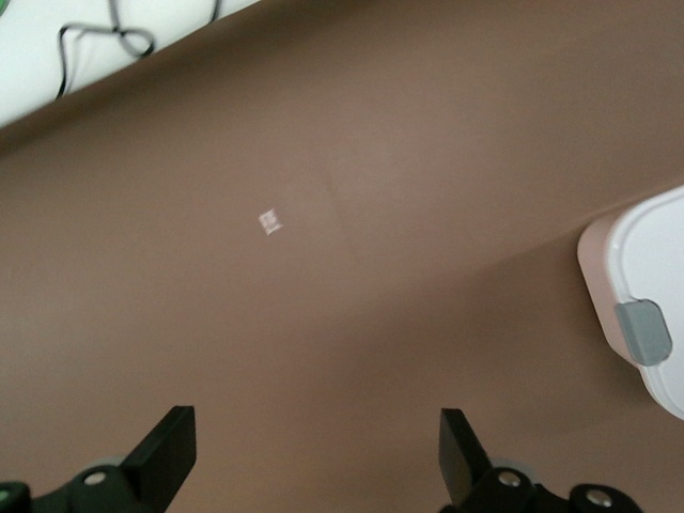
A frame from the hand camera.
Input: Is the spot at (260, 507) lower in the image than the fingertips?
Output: Yes.
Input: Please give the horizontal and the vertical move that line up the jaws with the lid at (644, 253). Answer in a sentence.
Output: The planar move that aligns the end effector with the lid at (644, 253) is 29.4 centimeters to the right and 4.9 centimeters up.
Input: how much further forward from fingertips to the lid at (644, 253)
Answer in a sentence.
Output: Projected onto the approach axis, the distance from the fingertips to the lid at (644, 253) comes to 23.1 centimeters.
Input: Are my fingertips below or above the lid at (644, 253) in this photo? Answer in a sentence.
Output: The fingertips appear below the lid at (644, 253) in the photo.
